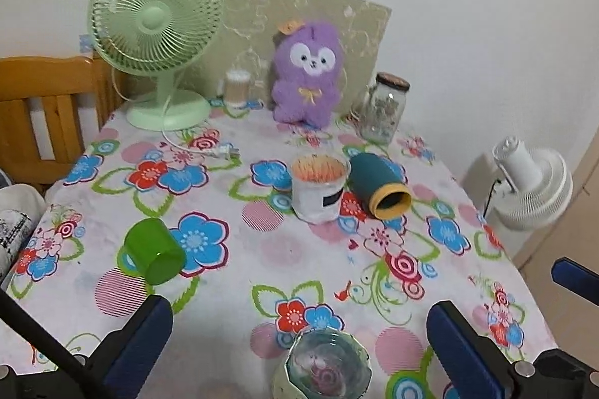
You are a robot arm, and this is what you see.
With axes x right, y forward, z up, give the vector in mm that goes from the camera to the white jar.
(25, 358, 27)
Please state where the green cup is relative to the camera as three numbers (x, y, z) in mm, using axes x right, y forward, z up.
(-132, 264, -41)
